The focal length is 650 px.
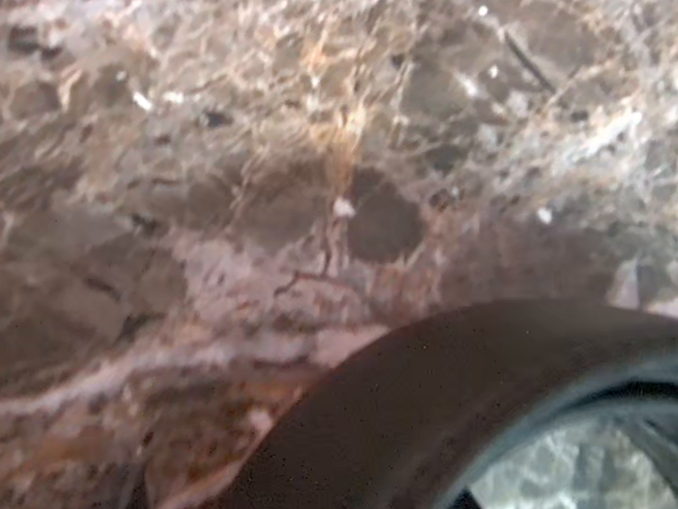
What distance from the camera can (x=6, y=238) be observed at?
9.5 centimetres

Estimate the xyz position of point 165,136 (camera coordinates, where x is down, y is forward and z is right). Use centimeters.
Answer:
(-1.9, 10.5, -2.9)

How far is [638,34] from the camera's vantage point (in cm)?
15.3

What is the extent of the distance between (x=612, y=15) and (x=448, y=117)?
2.05 inches

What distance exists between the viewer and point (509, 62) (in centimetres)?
13.7

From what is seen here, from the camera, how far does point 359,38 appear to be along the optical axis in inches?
4.77

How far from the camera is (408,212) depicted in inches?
4.96

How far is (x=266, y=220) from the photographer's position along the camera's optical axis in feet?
0.372

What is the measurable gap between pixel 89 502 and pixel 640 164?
127 mm

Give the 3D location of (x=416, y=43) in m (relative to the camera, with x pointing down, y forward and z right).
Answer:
(-0.039, 0.127, 0.015)

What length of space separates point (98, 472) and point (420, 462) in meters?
0.051

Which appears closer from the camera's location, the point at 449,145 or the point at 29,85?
the point at 29,85

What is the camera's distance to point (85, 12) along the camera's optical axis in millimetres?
99

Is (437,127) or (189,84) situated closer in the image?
(189,84)

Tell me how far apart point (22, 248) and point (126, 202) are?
0.055ft

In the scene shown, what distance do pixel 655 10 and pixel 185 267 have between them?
0.406 ft

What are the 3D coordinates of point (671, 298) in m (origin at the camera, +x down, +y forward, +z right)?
(0.007, 0.156, 0.072)

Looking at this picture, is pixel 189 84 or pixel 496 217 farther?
pixel 496 217

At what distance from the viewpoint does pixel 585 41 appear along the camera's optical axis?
0.479 ft

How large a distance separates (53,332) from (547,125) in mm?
103

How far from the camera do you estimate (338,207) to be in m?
0.119
